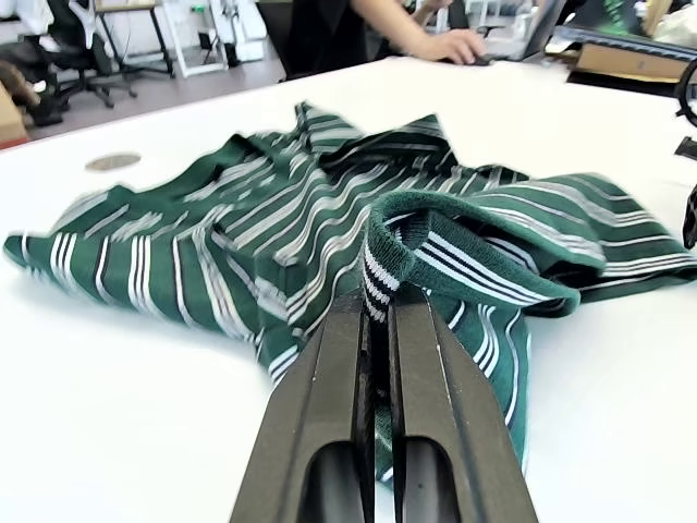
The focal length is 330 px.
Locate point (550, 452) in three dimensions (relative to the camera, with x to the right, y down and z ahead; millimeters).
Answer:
(85, 77, 147)

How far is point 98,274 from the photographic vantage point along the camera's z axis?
0.203m

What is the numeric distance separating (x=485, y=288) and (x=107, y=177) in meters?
0.431

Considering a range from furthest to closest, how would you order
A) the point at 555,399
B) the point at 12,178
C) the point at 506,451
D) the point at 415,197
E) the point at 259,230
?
the point at 12,178 → the point at 259,230 → the point at 555,399 → the point at 415,197 → the point at 506,451

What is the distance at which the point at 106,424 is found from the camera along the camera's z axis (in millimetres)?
160

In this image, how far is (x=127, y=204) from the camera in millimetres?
276

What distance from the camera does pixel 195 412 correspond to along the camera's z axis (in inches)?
6.51

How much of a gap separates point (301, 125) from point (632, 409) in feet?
1.341

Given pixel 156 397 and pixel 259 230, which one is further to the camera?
pixel 259 230

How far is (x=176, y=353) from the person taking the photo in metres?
0.189

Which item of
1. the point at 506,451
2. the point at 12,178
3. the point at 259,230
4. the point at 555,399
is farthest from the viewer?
the point at 12,178

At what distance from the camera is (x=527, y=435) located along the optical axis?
0.493 ft

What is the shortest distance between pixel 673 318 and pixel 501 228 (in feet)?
0.609

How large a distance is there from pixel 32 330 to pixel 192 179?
0.185m

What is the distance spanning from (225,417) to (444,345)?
0.139 meters

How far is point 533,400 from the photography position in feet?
0.543

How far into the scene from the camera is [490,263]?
0.339 feet

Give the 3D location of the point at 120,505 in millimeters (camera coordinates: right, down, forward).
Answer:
(-99, 93, 135)

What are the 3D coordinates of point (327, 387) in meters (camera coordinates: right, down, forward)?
(-0.006, 0.020, 0.061)

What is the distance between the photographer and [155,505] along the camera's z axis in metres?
0.135

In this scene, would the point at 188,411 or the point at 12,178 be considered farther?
the point at 12,178

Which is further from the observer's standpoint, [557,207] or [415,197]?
[557,207]

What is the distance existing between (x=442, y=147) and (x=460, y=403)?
32.5 cm
